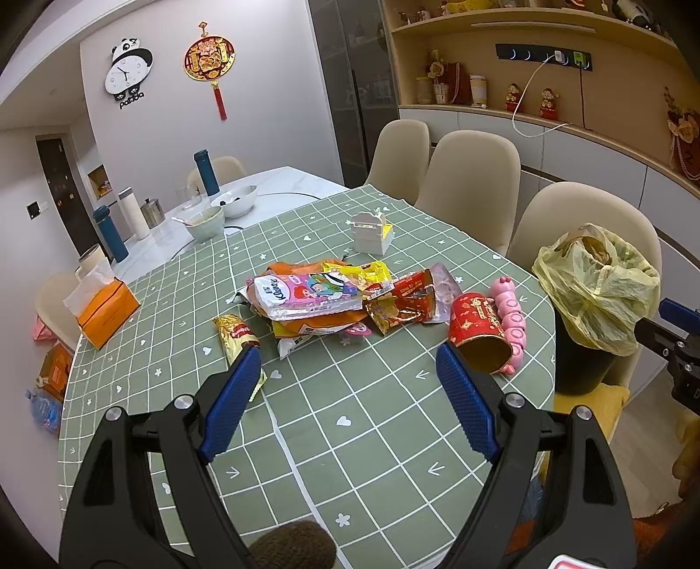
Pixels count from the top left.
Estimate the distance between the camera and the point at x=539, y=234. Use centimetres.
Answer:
43.8
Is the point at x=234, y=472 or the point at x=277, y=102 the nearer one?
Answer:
point at x=234, y=472
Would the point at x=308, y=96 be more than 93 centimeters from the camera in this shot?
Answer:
Yes.
